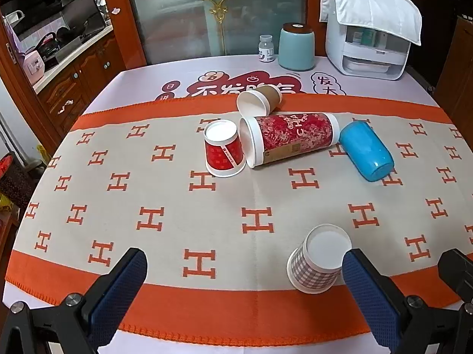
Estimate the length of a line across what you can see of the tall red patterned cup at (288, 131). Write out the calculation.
Actual size ≈ 7.0 cm
Opposite edges: (284, 114), (295, 155)
Size in the image = √((295 - 284)² + (155 - 114)²) = 42 px
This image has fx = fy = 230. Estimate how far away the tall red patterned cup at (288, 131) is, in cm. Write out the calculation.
Depth = focal length × actual size / size in the image = 230 × 7.0 / 42 = 38.3 cm
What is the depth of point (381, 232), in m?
0.313
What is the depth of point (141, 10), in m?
0.597
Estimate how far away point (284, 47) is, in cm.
58.3
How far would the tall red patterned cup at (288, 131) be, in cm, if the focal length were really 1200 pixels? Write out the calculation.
Depth = focal length × actual size / size in the image = 1200 × 7.0 / 42 = 200.0 cm
